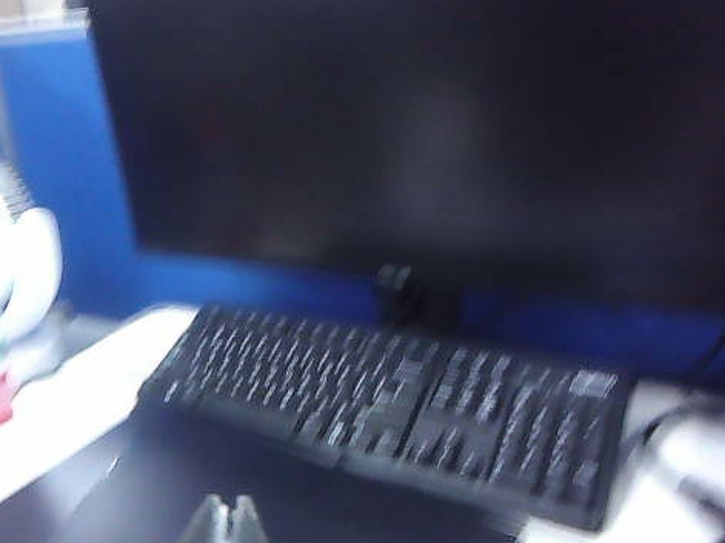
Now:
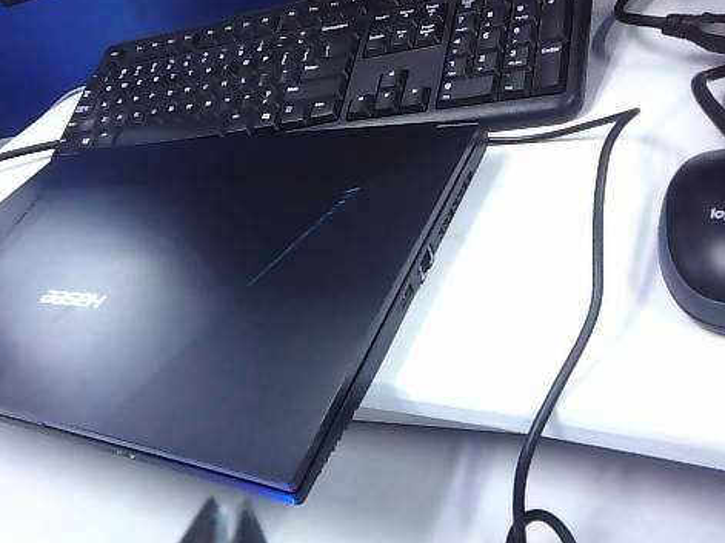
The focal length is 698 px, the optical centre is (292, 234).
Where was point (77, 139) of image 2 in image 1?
[164, 387]
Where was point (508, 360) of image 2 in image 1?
out of view
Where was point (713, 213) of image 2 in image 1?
out of view
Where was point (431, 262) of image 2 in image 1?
out of view
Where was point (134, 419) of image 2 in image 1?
out of view
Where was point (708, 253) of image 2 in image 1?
out of view
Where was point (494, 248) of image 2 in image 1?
out of view
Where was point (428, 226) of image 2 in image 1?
out of view
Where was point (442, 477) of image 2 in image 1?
out of view
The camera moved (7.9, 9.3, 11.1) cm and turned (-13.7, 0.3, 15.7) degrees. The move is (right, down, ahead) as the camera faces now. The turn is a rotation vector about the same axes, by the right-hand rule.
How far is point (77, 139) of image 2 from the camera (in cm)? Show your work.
Match in image 1: (164, 387)
Lens distortion: small
Without the rotation = (164, 387) rotated by (13.7, -0.3, -15.7) degrees = (186, 248)
Parallax in x = 186 - 77 = 109 px
Pixels from centre = 186 - 292 = -106 px
Depth = (focal length * move right - pixels from centre * move ahead) / parallax = (698 * 7.9 - (-106) * 11.1) / 109 = (5514.2 - (-1176.6)) / 109 = 6690.8 / 109 = 61.4 cm
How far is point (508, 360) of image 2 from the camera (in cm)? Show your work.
Match in image 1: out of view, so can't triangulate
Depth by eye ~ 28.0 cm
